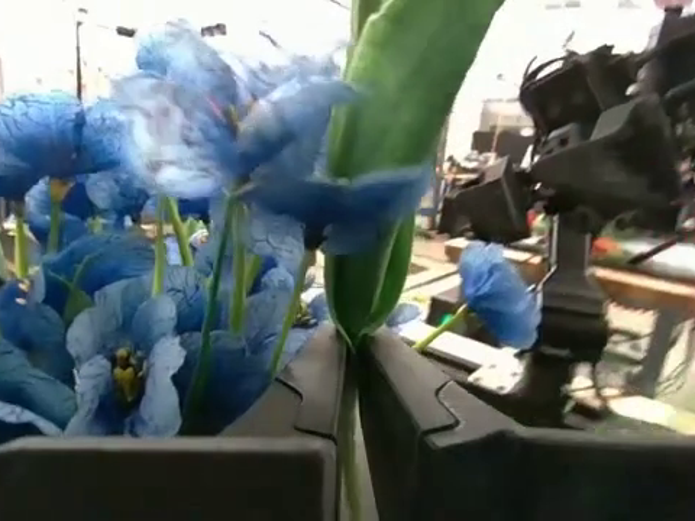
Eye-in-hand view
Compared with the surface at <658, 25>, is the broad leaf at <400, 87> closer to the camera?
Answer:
Yes
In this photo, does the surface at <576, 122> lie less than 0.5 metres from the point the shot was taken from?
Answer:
Yes
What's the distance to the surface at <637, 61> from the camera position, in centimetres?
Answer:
In this image, the depth of the surface at <637, 61> is roughly 33.8 centimetres.
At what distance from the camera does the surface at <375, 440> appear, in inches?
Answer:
From the lens, the surface at <375, 440> is about 3.3 inches away.
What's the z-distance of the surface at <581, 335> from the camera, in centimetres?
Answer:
Relative to the camera, the surface at <581, 335> sits at a depth of 53.6 centimetres.
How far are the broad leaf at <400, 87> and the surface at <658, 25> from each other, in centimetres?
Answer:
The direct distance between the broad leaf at <400, 87> and the surface at <658, 25> works out to 34.3 centimetres.
